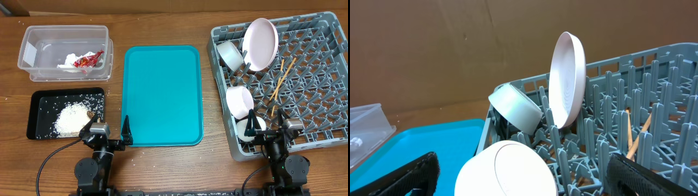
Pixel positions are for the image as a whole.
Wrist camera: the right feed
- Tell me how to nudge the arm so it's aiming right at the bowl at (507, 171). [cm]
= left by 2 and down by 7
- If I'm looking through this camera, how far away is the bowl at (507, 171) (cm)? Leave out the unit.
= 18
